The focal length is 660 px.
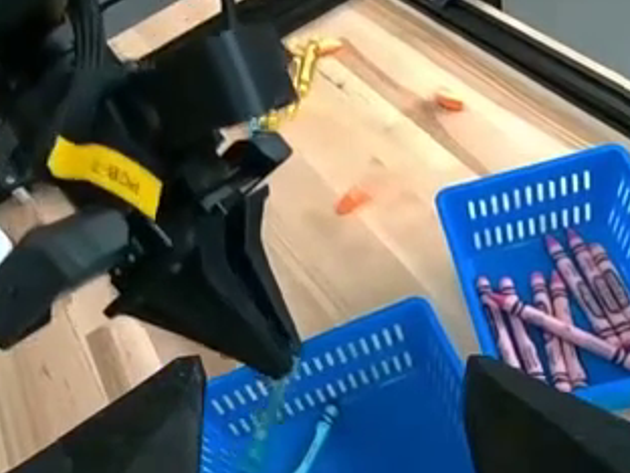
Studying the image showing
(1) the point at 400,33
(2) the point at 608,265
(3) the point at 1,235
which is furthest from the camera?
(1) the point at 400,33

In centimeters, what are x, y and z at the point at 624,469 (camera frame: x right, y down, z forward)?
(3.2, 2.4, 6.8)

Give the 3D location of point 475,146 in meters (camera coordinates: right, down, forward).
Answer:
(0.121, -0.068, 0.507)

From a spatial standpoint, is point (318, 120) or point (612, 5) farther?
point (612, 5)

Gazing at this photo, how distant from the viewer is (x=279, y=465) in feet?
1.243

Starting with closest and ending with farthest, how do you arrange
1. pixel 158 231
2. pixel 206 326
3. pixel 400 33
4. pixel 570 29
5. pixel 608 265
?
1. pixel 158 231
2. pixel 206 326
3. pixel 608 265
4. pixel 400 33
5. pixel 570 29

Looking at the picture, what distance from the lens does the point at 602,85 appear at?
1.623 feet

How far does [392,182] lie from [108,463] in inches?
17.79

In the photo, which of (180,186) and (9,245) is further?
(9,245)

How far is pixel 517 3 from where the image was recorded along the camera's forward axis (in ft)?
6.592

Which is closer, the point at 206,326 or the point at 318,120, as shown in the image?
the point at 206,326

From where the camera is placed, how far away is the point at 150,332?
1.547 ft

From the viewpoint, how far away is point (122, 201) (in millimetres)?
248

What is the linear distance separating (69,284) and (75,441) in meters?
0.135

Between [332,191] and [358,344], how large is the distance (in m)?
0.175

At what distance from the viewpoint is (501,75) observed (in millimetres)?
552

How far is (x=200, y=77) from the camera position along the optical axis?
245 millimetres

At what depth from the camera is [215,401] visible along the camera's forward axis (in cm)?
36.8

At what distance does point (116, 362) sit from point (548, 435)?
426 mm

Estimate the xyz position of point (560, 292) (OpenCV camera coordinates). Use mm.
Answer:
(146, 34, 399)

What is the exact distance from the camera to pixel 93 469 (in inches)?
2.51

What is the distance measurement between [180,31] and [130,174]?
525 mm

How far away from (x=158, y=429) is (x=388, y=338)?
30.8 cm
